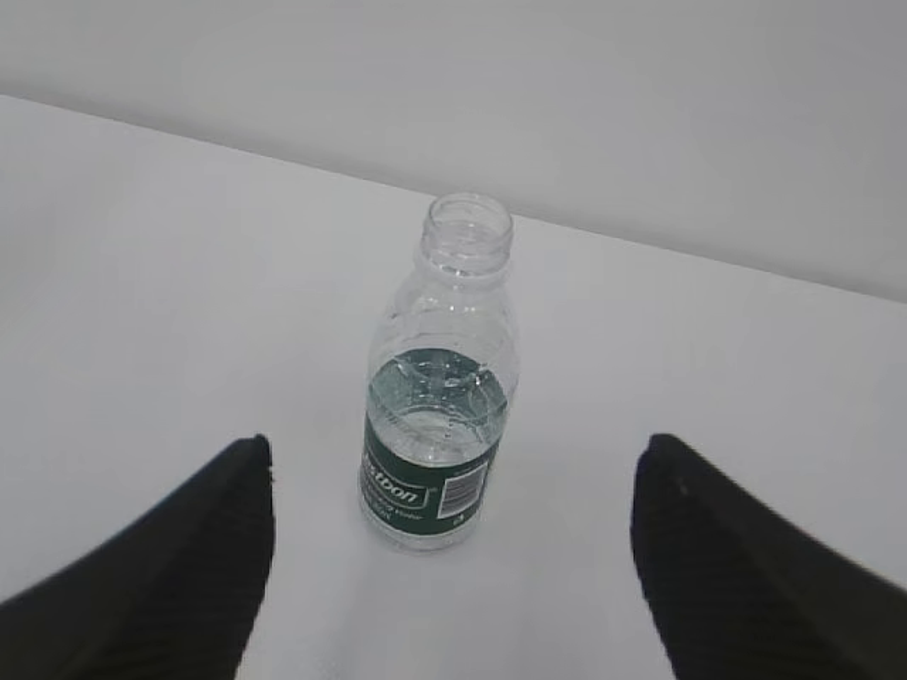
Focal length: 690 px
After a 300 mm push forward along its pointing axis, is the end effector still shy of the bottle?
no
